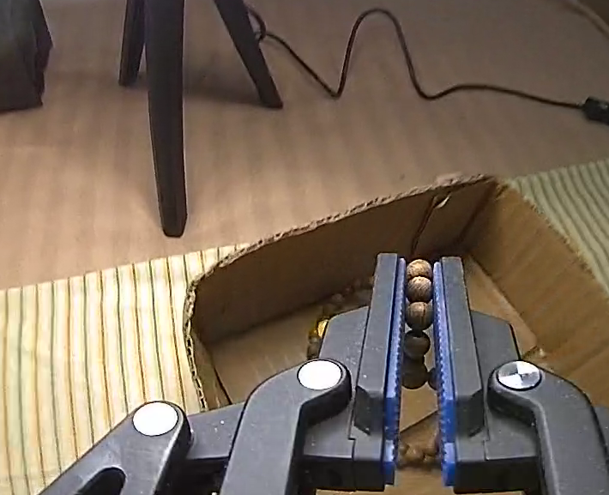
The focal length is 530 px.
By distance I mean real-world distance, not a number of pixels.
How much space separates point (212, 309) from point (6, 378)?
12.3 cm

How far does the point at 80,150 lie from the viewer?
1.043 ft

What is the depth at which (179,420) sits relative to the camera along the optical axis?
0.076m

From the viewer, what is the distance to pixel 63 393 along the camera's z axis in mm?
236

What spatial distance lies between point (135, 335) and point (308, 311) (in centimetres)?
8.8

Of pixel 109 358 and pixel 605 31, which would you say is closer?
pixel 109 358

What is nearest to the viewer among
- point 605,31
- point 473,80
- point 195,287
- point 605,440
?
point 605,440

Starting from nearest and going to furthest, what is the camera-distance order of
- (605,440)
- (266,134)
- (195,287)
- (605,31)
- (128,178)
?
1. (605,440)
2. (195,287)
3. (128,178)
4. (266,134)
5. (605,31)

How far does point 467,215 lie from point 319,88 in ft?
0.518

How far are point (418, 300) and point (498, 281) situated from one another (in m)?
0.171

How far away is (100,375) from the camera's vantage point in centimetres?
24.4

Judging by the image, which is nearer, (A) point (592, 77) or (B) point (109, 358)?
(B) point (109, 358)

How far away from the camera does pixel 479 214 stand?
0.271 metres

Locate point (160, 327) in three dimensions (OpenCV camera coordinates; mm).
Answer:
(-73, 42, 261)

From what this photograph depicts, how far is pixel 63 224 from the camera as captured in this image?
0.288 meters

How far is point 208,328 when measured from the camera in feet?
0.776

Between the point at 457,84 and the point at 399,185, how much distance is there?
11.6cm

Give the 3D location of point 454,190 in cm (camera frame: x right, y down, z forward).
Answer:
(7.2, -2.7, 24.6)

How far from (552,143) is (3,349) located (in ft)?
1.264

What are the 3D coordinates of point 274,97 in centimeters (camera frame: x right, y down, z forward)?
(-2.2, -10.0, 34.7)

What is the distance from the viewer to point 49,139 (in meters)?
0.320

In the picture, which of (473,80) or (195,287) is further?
(473,80)

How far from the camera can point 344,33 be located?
400 millimetres
